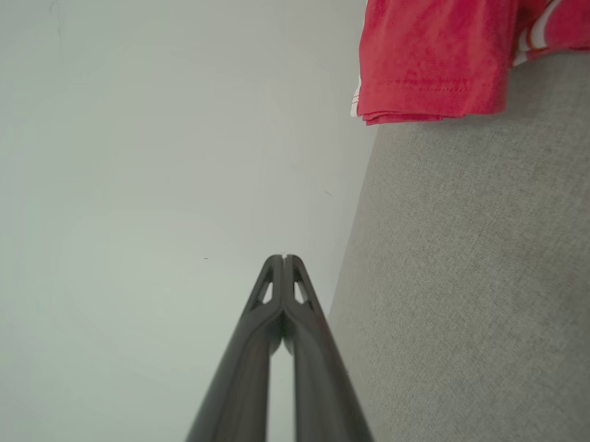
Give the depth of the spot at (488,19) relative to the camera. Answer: 12.7 cm.
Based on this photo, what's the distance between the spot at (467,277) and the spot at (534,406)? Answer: 6.8 cm.
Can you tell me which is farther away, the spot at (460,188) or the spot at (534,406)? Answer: The spot at (460,188).
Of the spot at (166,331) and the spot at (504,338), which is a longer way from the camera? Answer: The spot at (166,331).
